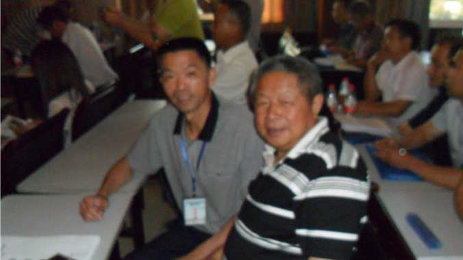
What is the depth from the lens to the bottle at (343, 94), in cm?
246.7
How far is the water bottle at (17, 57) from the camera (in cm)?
392.9
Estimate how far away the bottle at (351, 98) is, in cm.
241.7
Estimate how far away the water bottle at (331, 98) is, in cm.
241.8
